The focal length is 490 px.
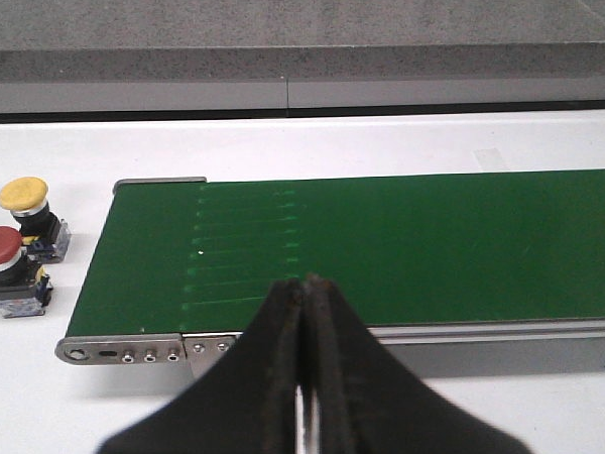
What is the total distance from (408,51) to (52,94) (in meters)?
0.42

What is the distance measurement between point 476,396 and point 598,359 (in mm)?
105

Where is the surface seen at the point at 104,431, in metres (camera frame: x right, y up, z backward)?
(-0.137, -0.141, -0.354)

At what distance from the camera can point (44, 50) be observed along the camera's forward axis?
539mm

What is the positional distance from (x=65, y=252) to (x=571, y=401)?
435mm

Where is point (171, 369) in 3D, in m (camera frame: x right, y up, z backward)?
(-0.099, -0.108, -0.385)

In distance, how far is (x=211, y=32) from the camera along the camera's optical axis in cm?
56.7

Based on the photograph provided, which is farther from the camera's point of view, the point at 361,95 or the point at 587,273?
the point at 361,95

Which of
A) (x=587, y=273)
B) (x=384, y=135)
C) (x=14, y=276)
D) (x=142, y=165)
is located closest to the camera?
(x=587, y=273)

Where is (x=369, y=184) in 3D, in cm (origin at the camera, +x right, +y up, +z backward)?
(5.8, 3.7, -42.8)

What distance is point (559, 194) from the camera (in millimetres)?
417

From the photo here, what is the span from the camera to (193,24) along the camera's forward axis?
22.92 inches

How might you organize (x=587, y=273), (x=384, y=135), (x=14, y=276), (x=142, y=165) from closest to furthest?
(x=587, y=273), (x=14, y=276), (x=142, y=165), (x=384, y=135)

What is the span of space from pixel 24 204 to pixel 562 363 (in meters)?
0.44

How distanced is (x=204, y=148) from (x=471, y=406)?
38.3 cm

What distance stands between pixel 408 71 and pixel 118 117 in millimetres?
359

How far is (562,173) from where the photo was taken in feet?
1.43

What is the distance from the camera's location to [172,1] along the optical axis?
24.75 inches

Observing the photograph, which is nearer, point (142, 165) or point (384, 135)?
point (142, 165)

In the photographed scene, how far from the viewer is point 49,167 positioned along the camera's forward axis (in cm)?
54.7

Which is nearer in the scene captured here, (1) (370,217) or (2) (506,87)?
(1) (370,217)

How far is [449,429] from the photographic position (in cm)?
6.4

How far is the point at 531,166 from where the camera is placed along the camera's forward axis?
1.810 feet
